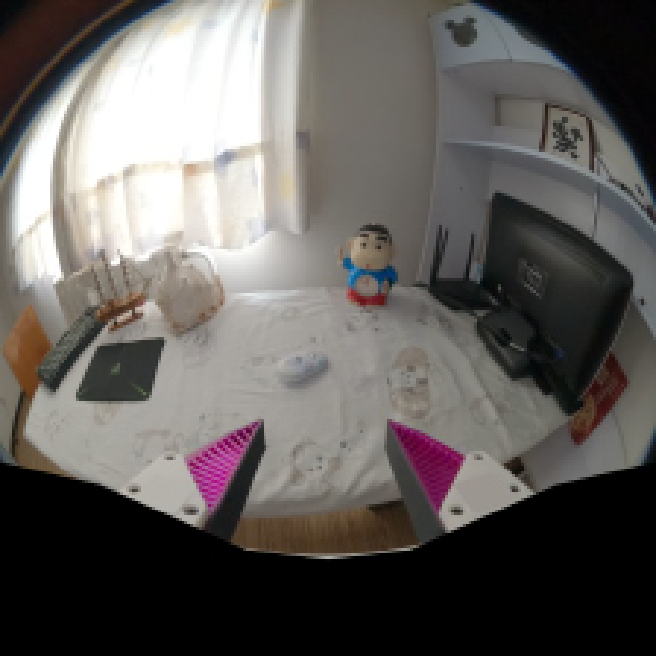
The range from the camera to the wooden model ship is 54.2 cm.
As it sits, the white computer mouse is 2.2 cm tall.
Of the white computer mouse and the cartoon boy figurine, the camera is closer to the white computer mouse.
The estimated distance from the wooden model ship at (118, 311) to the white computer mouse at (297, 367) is 55.3 cm.
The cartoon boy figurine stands 21.1 cm high.
